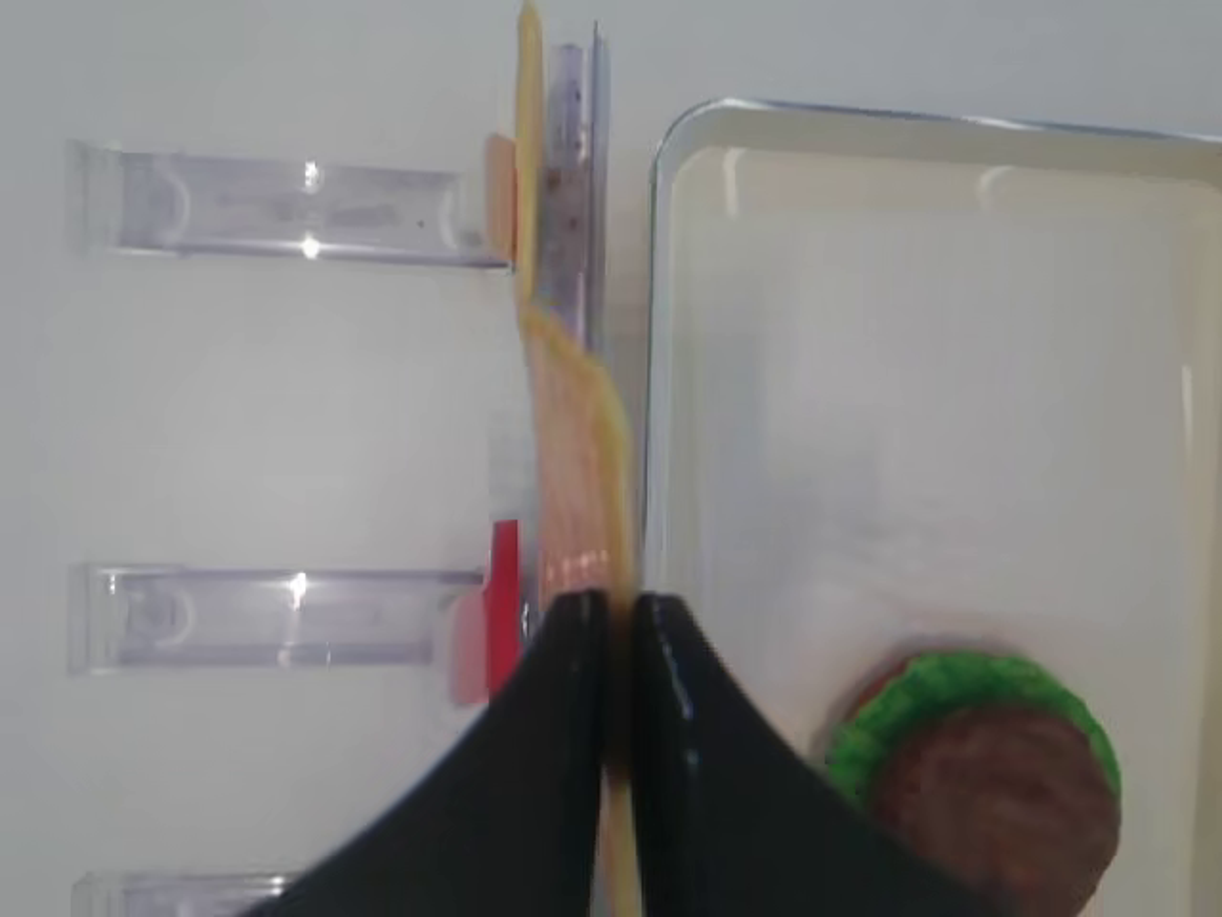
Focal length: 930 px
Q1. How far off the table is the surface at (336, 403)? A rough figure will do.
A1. Its height is 0 cm.

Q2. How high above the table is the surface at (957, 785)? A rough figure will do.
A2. Its height is 4 cm.

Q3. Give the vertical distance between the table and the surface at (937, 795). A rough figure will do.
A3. Its height is 4 cm.

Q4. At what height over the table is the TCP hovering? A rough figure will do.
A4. The drop is 24 cm.

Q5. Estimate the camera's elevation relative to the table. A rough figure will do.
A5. It's 36 cm up.

